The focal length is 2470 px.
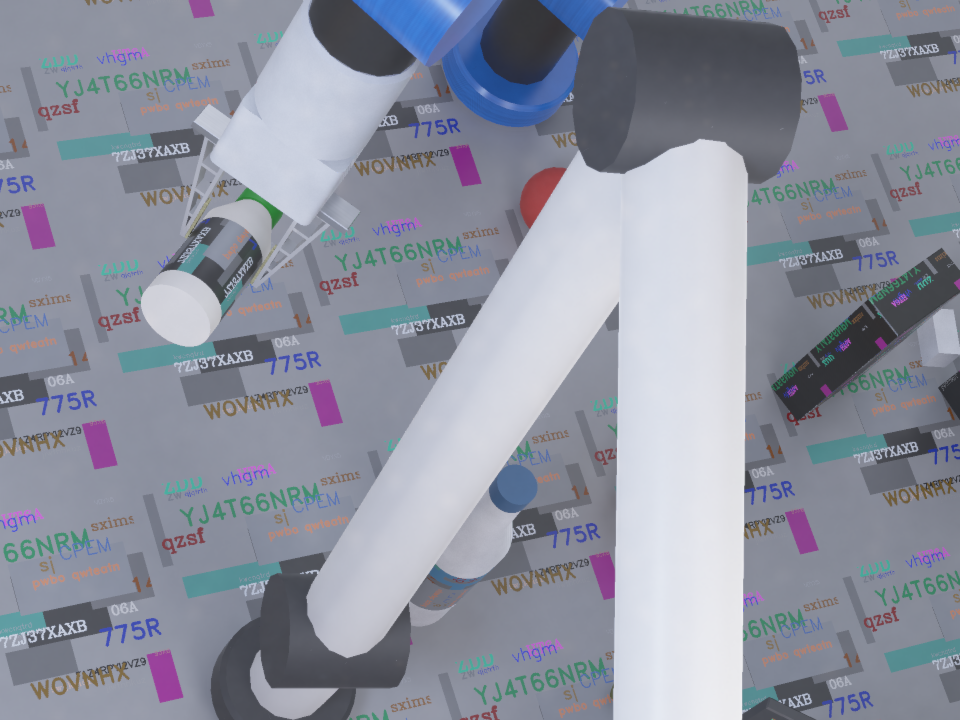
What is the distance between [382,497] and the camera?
1527 mm

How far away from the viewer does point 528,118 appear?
2.105 meters

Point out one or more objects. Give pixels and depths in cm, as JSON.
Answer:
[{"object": "bottle", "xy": [210, 270], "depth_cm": 152.9}, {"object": "box", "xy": [869, 334], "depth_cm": 196.7}]

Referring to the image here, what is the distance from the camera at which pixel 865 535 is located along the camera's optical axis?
2073 mm

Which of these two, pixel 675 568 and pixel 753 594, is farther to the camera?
pixel 753 594

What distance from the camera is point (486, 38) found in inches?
82.12

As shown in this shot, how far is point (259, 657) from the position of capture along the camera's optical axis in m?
1.786

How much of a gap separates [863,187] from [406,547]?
83.0 cm

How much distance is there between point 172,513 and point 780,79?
32.70 inches

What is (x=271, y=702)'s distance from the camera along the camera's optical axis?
1.783 metres

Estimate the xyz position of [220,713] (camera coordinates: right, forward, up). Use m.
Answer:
(-0.190, 1.808, -0.259)

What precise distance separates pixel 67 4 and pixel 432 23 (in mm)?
780

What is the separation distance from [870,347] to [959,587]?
248mm

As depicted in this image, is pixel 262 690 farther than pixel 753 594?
No

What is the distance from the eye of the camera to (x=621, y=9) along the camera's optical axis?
117.8 centimetres

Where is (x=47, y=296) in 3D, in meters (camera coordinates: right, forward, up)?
(-0.335, 1.909, 0.049)

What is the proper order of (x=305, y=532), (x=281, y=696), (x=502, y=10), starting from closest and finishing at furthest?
(x=281, y=696), (x=305, y=532), (x=502, y=10)

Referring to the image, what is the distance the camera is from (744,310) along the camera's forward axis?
1.188 meters
